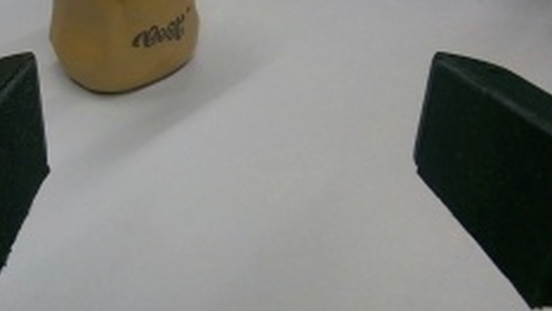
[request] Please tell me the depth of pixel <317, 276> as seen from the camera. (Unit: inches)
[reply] 8.2 in.
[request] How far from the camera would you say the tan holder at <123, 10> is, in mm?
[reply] 240 mm.
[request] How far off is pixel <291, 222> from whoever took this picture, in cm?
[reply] 22.5 cm.
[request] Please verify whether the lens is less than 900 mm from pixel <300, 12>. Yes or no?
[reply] Yes.
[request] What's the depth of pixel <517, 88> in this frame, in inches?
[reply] 3.9 in.
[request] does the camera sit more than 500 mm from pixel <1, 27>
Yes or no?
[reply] No.
